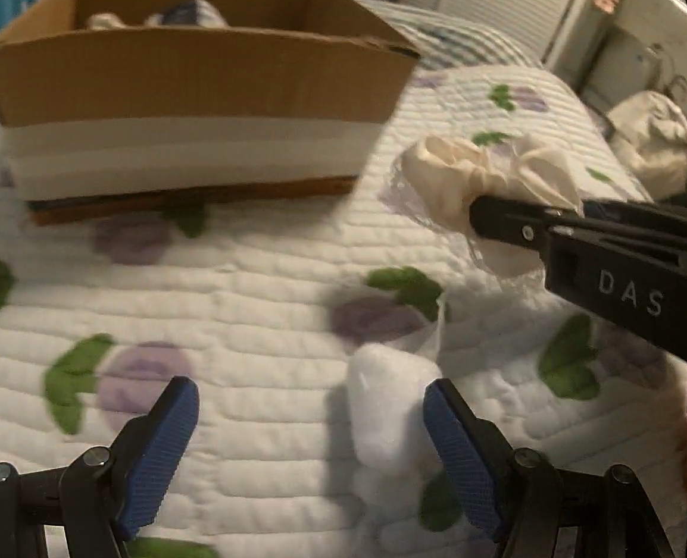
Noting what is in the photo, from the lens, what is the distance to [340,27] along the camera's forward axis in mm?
231

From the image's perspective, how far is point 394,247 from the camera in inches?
8.46

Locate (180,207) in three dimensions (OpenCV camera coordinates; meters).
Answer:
(-0.089, -0.040, 0.186)

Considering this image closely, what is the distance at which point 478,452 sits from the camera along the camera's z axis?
7.9 centimetres

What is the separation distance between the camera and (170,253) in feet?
0.551

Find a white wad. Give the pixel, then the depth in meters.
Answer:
(388, 411), 0.124 meters

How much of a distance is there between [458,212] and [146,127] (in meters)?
0.140

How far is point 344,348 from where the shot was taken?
0.165 m

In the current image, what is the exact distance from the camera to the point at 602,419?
116mm

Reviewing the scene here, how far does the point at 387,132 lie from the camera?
0.978 ft

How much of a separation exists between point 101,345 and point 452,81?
1.280ft

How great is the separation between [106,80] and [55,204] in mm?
78

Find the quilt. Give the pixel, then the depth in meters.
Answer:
[224,304], 0.160 meters

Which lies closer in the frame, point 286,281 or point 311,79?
point 311,79

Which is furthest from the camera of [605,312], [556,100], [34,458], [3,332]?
[556,100]

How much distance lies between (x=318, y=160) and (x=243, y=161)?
0.045 metres

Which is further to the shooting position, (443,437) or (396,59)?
(396,59)

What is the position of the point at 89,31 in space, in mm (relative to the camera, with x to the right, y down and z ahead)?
(-90, -93, 87)

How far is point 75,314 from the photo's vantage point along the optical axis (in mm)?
136
